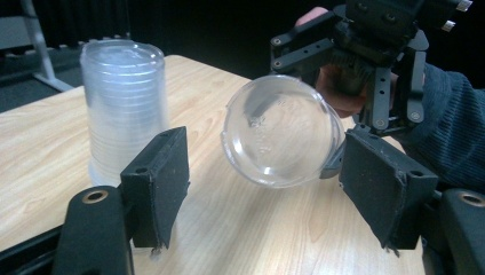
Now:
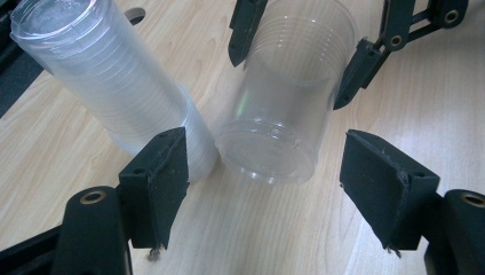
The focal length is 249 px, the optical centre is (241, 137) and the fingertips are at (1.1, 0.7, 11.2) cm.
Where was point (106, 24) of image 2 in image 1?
[155, 76]
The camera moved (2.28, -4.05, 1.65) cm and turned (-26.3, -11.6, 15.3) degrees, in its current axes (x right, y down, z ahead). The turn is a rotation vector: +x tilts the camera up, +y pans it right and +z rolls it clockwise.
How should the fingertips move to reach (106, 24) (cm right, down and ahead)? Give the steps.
In image 1: (155, 76)
Lens distortion: small
Corrected for the turn = (155, 76) rotated by (26.3, 11.6, -15.3) degrees = (164, -36)
Shift in y = -36 − 24 = -60 px
Pixels from centre = -36 − 137 = -173 px
Depth = (focal length × move down − pixels from centre × move ahead) ÷ shift = (249 × (-4.05) − (-173) × 1.65) ÷ (-60) = (-1008.45 − (-285.45)) ÷ (-60) = -723 ÷ (-60) = 12.1 cm
Right of the camera = (x − centre x) × depth ÷ focal length = (106 − 241) × 12.1 ÷ 249 = -6.6 cm
Down from the camera = (y − centre y) × depth ÷ focal length = (24 − 137) × 12.1 ÷ 249 = -5.5 cm
From the fingertips = (right, down, depth) − fingertips = (-6.6, -5.5, 12.1) − (1.1, 0.7, 11.2) = (-7.7, -6.2, 0.9) cm
Between the fingers? no
